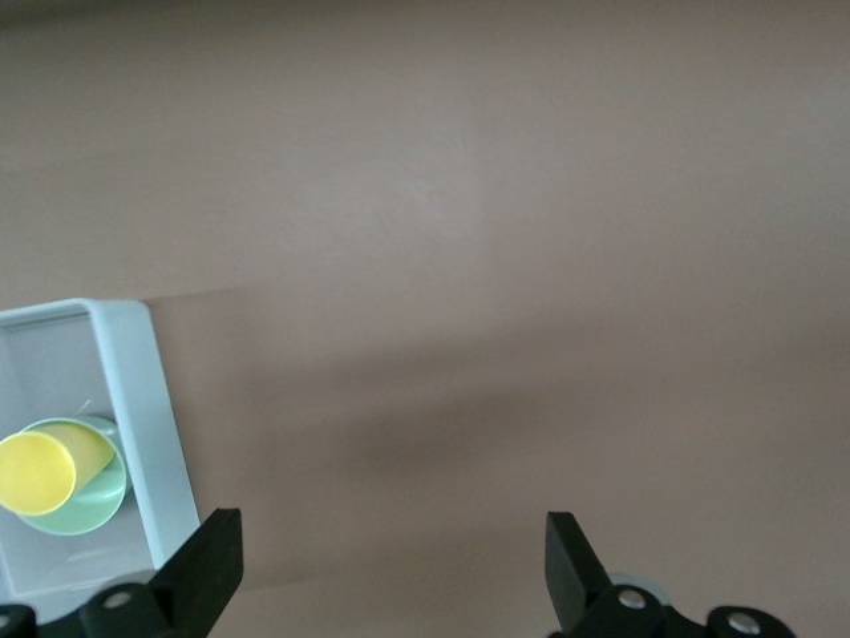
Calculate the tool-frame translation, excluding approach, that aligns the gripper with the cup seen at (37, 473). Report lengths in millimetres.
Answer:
Left: 332 millimetres, then down: 92 millimetres.
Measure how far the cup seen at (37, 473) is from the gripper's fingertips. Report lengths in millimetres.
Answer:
Approximately 440 millimetres.
